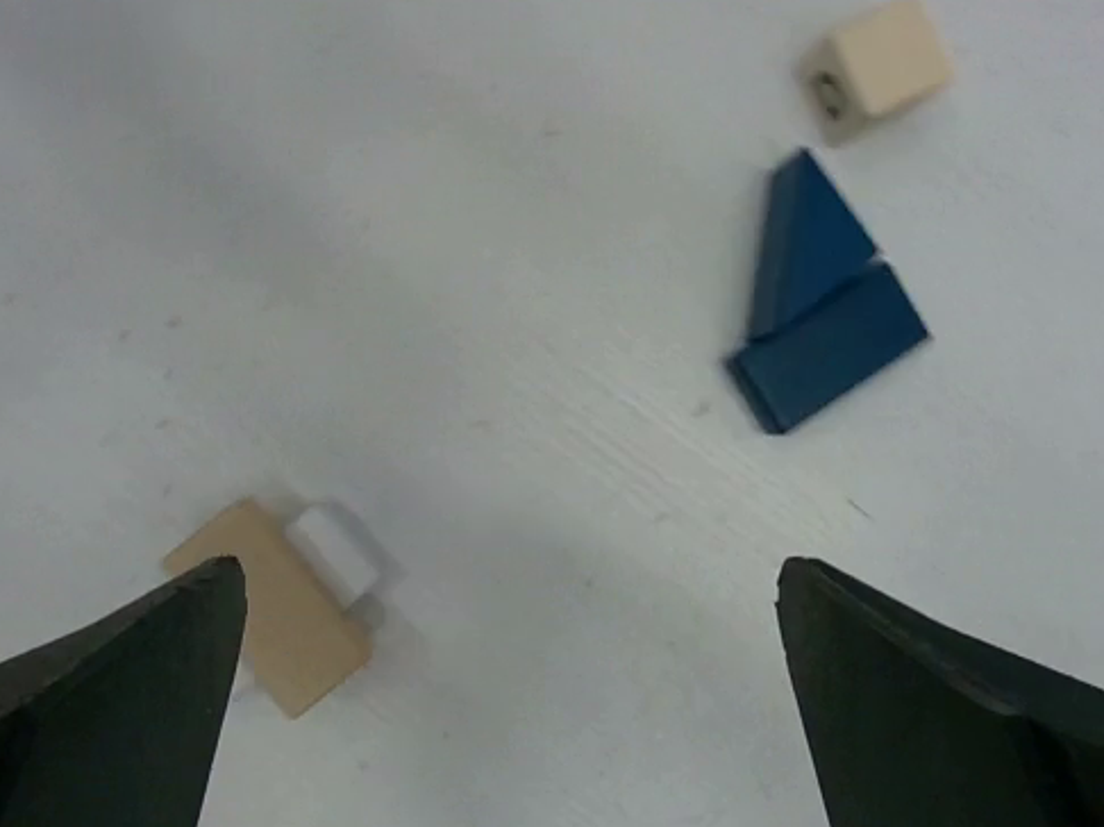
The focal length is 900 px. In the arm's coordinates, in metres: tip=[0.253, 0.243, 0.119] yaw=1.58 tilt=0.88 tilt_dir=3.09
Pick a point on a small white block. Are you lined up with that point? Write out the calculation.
Small white block: at (319, 535)
Spot straight below the gripper: (491, 511)
Gap right in the image ≈ -0.052 m
Gap up in the image ≈ -0.007 m
Image right, in the arm's axes = (cos(yaw), sin(yaw)) = (cos(1.58), sin(1.58)) = (-0.009, 1.000)
Image up, in the arm's axes = (-sin(yaw), cos(yaw)) = (-1.000, -0.009)
Move = gap right × image right + gap up × image up = -0.052 × (-0.009, 1.000) + (-0.007) × (-1.000, -0.009) = (0.007, -0.052) m
Target = tip + move = (0.253, 0.243) + (0.007, -0.052) = (0.260, 0.191) m
Distance to move = √(0.007² + (-0.052)²) = 0.052 m
Lined up (within 0.02 m)? 0.052 ≥ 0.02, so no
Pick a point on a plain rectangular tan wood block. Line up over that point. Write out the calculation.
Plain rectangular tan wood block: at (305, 644)
Spot straight below the gripper: (491, 511)
Gap right in the image ≈ -0.054 m
Gap up in the image ≈ -0.037 m
Image right, in the arm's axes = (cos(yaw), sin(yaw)) = (cos(1.58), sin(1.58)) = (-0.009, 1.000)
Image up, in the arm's axes = (-sin(yaw), cos(yaw)) = (-1.000, -0.009)
Move = gap right × image right + gap up × image up = -0.054 × (-0.009, 1.000) + (-0.037) × (-1.000, -0.009) = (0.037, -0.054) m
Target = tip + move = (0.253, 0.243) + (0.037, -0.054) = (0.290, 0.189) m
Distance to move = √(0.037² + (-0.054)²) = 0.065 m
Lined up before moving (within 0.02 m)? 0.065 ≥ 0.02, so no
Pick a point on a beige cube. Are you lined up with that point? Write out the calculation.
Beige cube: at (880, 62)
Spot straight below the gripper: (491, 511)
Gap right in the image ≈ 0.118 m
Gap up in the image ≈ 0.138 m
Image right, in the arm's axes = (cos(yaw), sin(yaw)) = (cos(1.58), sin(1.58)) = (-0.009, 1.000)
Image up, in the arm's axes = (-sin(yaw), cos(yaw)) = (-1.000, -0.009)
Move = gap right × image right + gap up × image up = 0.118 × (-0.009, 1.000) + 0.138 × (-1.000, -0.009) = (-0.139, 0.117) m
Target = tip + move = (0.253, 0.243) + (-0.139, 0.117) = (0.114, 0.360) m
Distance to move = √((-0.139)² + 0.117²) = 0.182 m
Lined up (within 0.02 m)? 0.182 ≥ 0.02, so no
